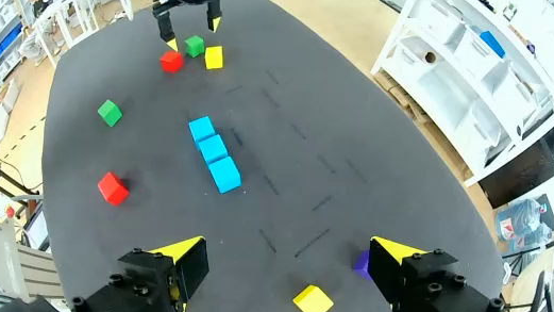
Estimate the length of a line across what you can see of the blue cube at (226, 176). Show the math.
Real size ≈ 3.8 cm
Edge pixels: (218, 161), (232, 188)
Apparent size = √((232 - 218)² + (188 - 161)²) = 30 px
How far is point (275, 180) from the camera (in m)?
0.295
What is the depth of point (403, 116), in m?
0.392
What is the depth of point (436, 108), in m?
1.284
